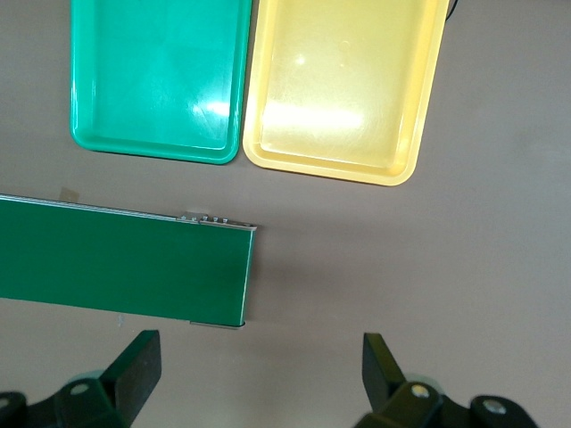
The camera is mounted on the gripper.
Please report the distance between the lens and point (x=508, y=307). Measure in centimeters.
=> approx. 59.5 cm
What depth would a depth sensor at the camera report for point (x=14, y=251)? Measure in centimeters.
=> approx. 49.3 cm
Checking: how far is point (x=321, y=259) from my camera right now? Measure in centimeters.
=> approx. 57.5 cm
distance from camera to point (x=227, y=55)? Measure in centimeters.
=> approx. 52.0 cm
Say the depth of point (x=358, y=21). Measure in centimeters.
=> approx. 51.4 cm
